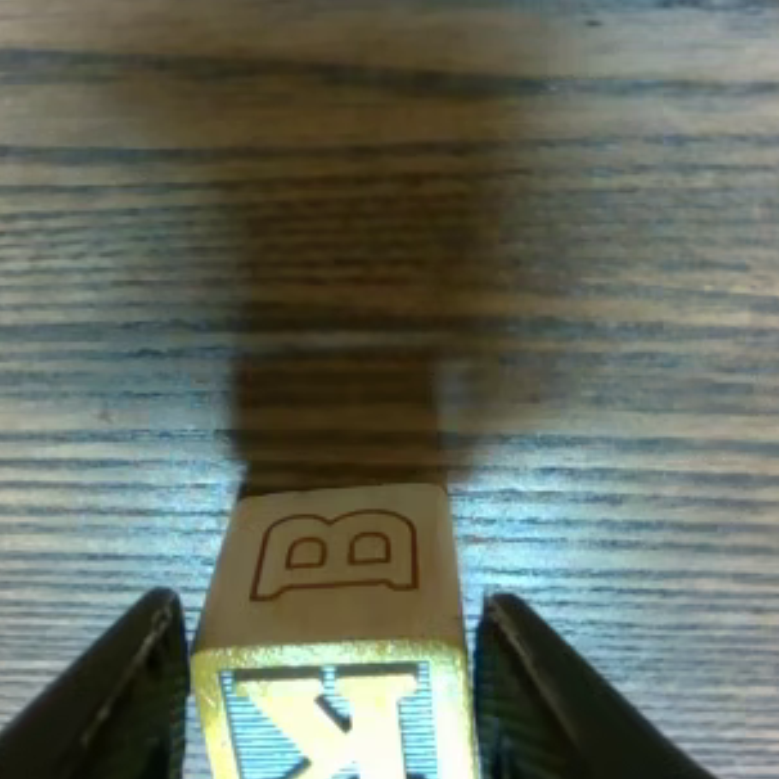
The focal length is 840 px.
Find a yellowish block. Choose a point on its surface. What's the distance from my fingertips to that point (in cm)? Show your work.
Where the fingertips would meet: at (324, 640), depth ~ 9.5 cm
Yellowish block: at (330, 669), depth ~ 8.8 cm
Ahead = object depth - fingertip depth = 8.8 - 9.5 = -0.7 cm
Right of the fingertips ~ 0.1 cm
Down from the fingertips ~ 0.1 cm
Straight-line distance = sqrt(ahead**2 + right**2 + down**2) = sqrt((-0.7)**2 + 0.1**2 + 0.1**2) = 0.7 cm
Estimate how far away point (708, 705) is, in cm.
12.4
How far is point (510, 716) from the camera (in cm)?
7.9
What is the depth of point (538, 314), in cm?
10.4
